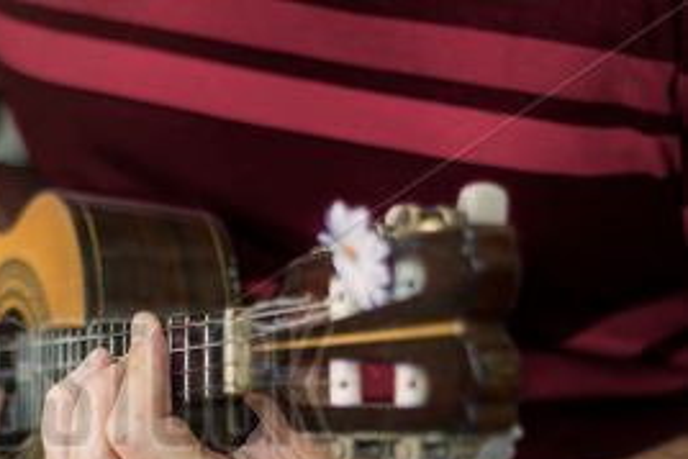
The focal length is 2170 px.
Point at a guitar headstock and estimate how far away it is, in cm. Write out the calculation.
Pixel: (399, 337)
Edges: (286, 406), (517, 257)
Apparent span = √((517 − 286)² + (406 − 257)²) = 275 px
Real span ≈ 10.2 cm
Depth = focal length × real span / apparent span = 2170 × 10.2 / 275 = 80.5 cm
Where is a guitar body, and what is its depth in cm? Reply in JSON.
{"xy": [29, 288], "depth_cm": 101.3}
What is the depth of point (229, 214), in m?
1.014
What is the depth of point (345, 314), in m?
0.830
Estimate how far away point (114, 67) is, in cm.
103.3
